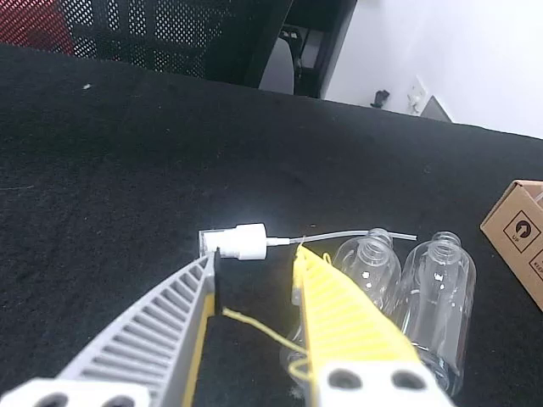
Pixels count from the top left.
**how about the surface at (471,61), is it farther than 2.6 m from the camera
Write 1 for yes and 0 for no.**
0

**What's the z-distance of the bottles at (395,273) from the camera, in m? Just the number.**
0.228

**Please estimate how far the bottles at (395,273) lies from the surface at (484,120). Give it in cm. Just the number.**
130.6

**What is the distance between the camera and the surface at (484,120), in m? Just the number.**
1.307

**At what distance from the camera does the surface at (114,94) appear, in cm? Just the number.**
36.4

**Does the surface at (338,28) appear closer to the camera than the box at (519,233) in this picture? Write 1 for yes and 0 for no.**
0

